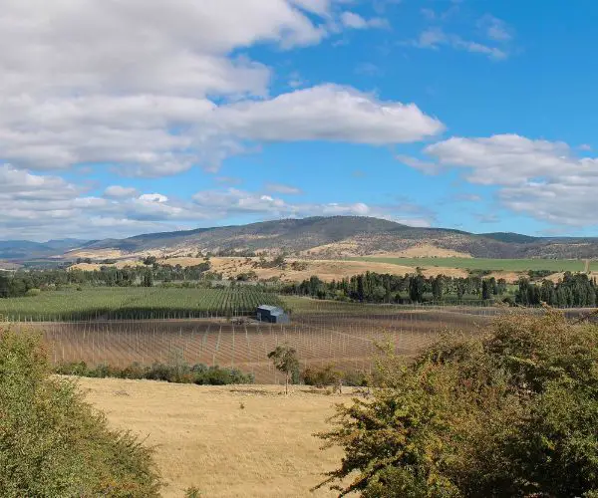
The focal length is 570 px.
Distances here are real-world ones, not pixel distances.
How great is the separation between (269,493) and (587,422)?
2277 centimetres

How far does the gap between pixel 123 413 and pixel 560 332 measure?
113 feet

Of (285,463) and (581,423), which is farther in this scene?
(285,463)

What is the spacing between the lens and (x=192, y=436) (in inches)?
1660

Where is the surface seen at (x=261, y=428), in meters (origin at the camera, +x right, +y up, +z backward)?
(-2.94, -14.15, -44.81)

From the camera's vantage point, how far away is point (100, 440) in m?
24.0

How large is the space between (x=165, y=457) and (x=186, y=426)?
748cm

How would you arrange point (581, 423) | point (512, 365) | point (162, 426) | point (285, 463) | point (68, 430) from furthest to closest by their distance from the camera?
point (162, 426) > point (285, 463) > point (512, 365) > point (68, 430) > point (581, 423)

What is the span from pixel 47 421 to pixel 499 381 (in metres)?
20.6

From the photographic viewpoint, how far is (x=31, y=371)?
94.0 feet

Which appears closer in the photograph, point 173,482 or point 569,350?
point 569,350

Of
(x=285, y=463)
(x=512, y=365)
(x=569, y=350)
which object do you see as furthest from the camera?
(x=285, y=463)

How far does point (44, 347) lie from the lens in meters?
32.6

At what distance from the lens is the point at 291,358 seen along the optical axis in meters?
66.5

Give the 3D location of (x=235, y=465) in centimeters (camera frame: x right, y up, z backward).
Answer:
(-407, -1393, -3662)

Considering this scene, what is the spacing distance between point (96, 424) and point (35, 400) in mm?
4951

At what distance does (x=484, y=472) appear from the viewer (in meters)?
15.7

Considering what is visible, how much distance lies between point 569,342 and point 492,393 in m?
4.44

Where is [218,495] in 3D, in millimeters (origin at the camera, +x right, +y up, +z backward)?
(-4509, -13865, -32031)

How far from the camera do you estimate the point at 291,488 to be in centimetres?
3331

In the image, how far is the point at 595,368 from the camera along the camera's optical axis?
1540cm

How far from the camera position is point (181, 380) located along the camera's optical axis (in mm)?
73250
